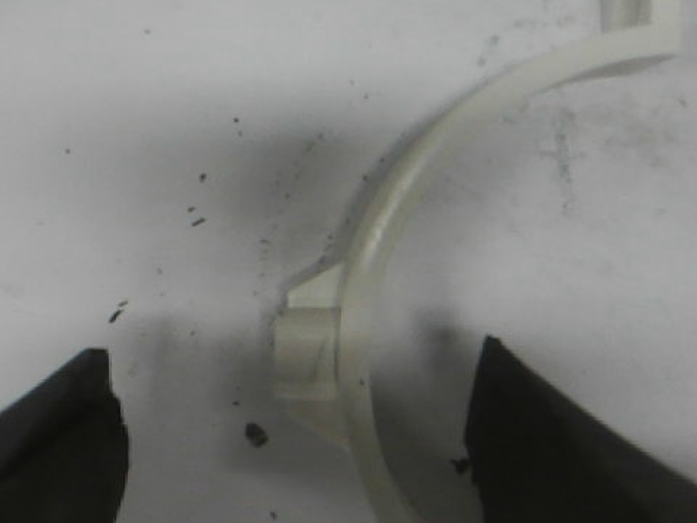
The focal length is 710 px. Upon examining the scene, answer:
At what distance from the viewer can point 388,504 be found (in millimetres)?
136

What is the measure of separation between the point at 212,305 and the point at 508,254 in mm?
62

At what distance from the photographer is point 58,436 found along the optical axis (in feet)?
0.309

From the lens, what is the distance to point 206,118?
144 mm

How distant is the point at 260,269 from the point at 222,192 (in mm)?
18

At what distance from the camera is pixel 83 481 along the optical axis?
0.335 feet

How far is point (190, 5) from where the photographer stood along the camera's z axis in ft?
0.469

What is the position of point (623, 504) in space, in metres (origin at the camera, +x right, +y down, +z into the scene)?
(0.030, 0.026, 0.080)

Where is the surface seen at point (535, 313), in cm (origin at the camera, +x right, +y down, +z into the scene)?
(3.8, 1.1, 15.0)

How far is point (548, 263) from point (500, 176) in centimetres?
2.0

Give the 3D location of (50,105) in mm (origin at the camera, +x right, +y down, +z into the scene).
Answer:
(-61, -32, 142)

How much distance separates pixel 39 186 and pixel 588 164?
113mm

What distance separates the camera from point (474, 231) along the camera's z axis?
5.85 inches

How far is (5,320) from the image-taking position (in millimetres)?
143

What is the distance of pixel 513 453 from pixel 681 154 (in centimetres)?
7.8

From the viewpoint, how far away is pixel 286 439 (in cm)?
14.8

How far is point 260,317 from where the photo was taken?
0.481ft

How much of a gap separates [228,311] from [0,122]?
60mm
